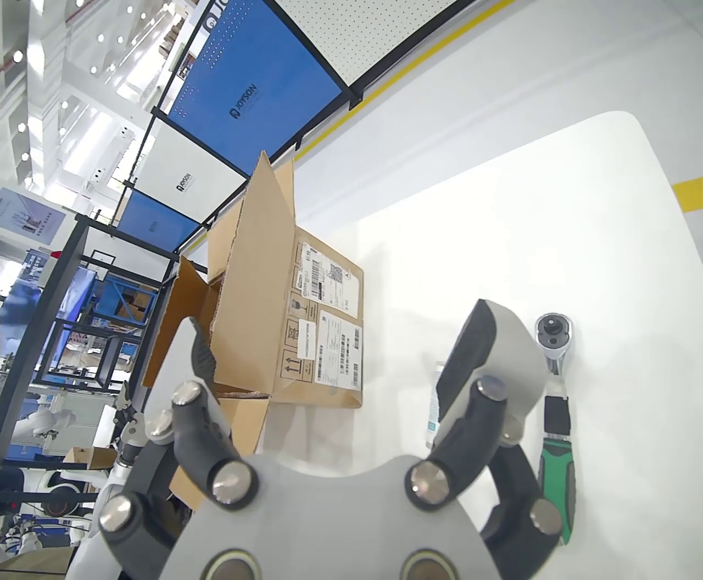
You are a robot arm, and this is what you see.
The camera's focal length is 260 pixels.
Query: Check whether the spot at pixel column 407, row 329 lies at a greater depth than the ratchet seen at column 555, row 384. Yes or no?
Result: Yes
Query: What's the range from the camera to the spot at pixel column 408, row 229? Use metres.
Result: ~0.44 metres
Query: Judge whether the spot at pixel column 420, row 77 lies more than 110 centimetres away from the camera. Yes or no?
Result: Yes
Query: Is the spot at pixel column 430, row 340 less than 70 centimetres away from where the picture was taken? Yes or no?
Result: Yes
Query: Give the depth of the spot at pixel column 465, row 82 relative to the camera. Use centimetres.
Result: ~134 centimetres
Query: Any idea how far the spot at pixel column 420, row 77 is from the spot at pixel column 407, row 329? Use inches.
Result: ~76 inches
